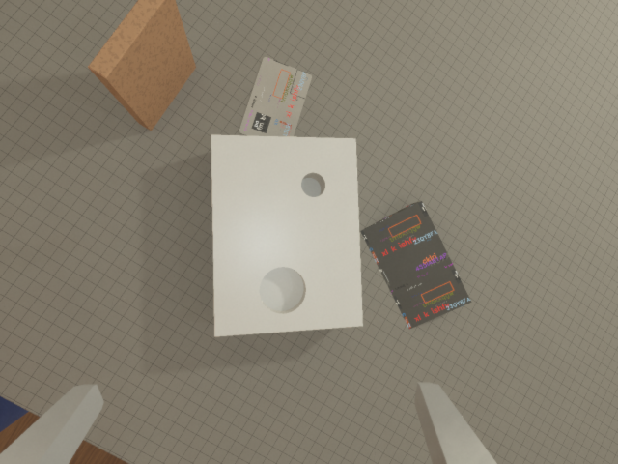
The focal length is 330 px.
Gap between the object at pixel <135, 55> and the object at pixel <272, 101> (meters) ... 0.059 m
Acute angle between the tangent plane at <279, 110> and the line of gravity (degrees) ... 90°
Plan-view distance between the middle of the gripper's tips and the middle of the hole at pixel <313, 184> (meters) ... 0.117 m
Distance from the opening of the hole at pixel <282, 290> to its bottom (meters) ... 0.014 m
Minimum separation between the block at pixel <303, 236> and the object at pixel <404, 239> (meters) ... 0.016 m
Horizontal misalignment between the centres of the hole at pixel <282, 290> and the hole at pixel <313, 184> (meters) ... 0.098 m
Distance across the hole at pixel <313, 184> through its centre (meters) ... 0.023 m
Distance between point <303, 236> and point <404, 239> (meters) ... 0.117 m
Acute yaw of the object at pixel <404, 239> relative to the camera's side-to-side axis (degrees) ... 63°
